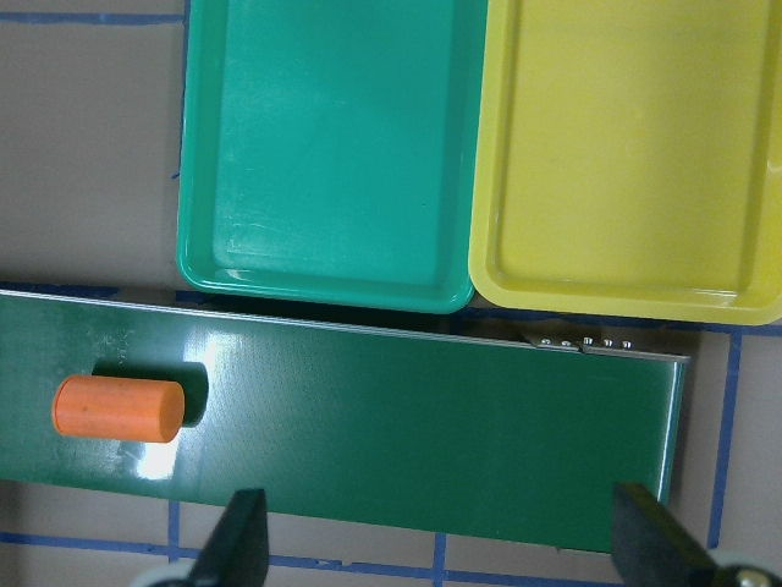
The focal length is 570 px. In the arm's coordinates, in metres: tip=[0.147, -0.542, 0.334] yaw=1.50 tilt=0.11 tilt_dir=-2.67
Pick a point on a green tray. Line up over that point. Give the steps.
Green tray: pixel (330, 133)
Going straight down, the gripper lands at: (432, 366)
Gap right in the image ≈ -0.083 m
Gap up in the image ≈ 0.191 m
Image right, in the arm's axes = (cos(yaw), sin(yaw)) = (cos(1.50), sin(1.50)) = (0.071, 0.997)
Image up, in the arm's axes = (-sin(yaw), cos(yaw)) = (-0.997, 0.071)
Move = gap right × image right + gap up × image up = -0.083 × (0.071, 0.997) + 0.191 × (-0.997, 0.071) = (-0.196, -0.069) m
Target = tip + move = (0.147, -0.542) + (-0.196, -0.069) = (-0.049, -0.611) m
Distance to move = √((-0.196)² + (-0.069)²) = 0.208 m
Lined up before moving (within 0.02 m)? 0.208 ≥ 0.02, so no
